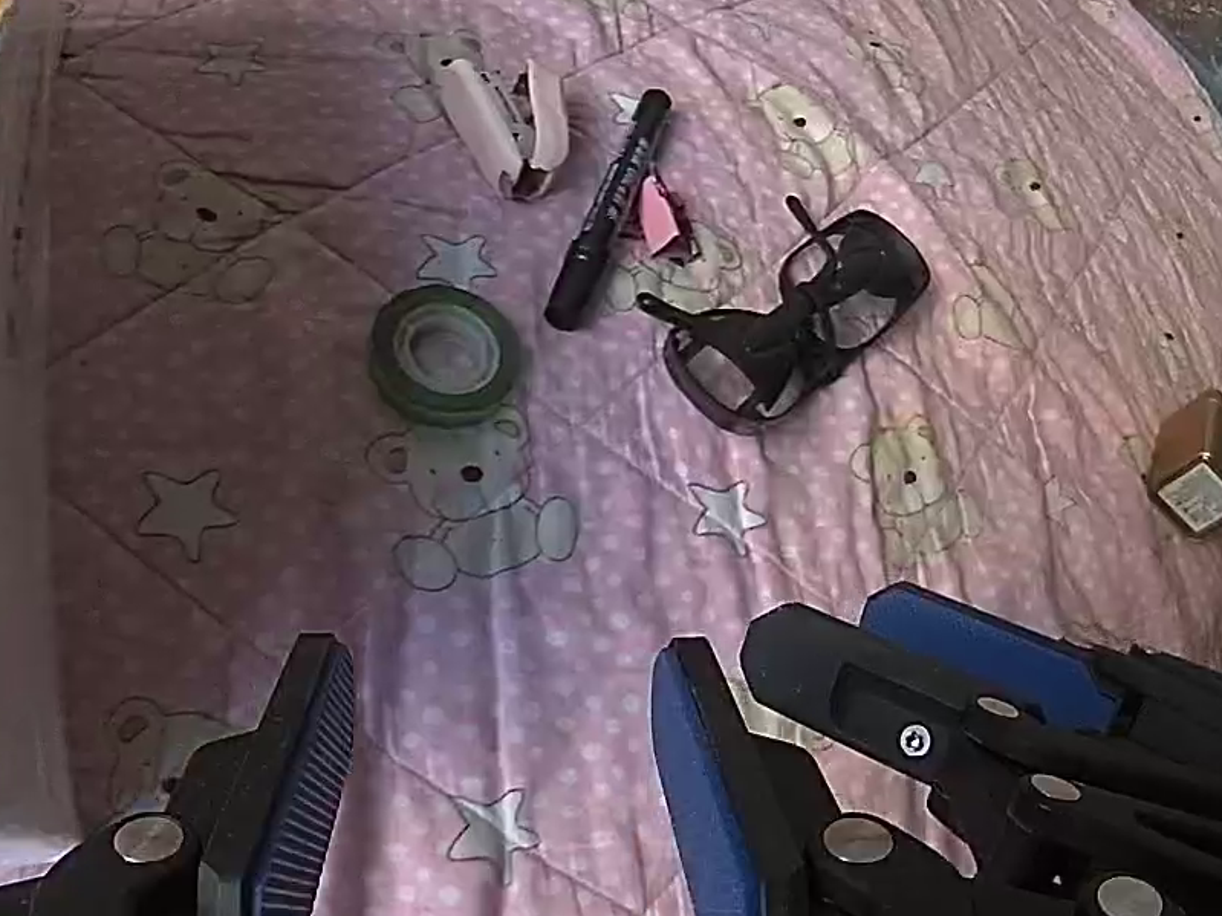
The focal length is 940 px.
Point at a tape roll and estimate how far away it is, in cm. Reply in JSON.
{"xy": [444, 357], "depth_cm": 30.6}
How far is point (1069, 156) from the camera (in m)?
0.51
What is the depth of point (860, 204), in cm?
41.0
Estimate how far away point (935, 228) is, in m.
0.40
